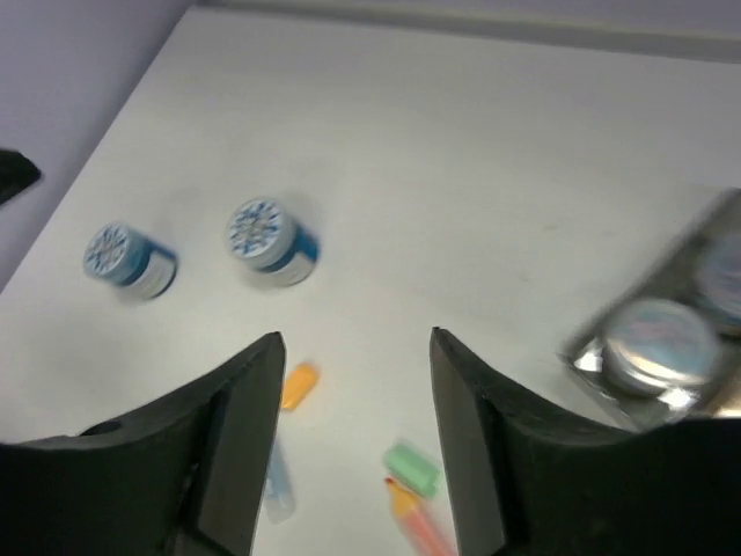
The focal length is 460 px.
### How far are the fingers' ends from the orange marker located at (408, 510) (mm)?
252 mm.

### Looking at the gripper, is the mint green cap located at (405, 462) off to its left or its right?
Right.

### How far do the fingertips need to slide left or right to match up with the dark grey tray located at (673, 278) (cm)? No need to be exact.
Right 21 cm.

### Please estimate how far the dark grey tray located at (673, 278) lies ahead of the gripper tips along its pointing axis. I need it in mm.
119 mm.

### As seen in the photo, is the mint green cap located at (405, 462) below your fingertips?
Yes.

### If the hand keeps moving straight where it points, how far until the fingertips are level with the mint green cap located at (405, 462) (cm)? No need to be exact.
4 cm.

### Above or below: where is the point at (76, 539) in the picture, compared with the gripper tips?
Below.

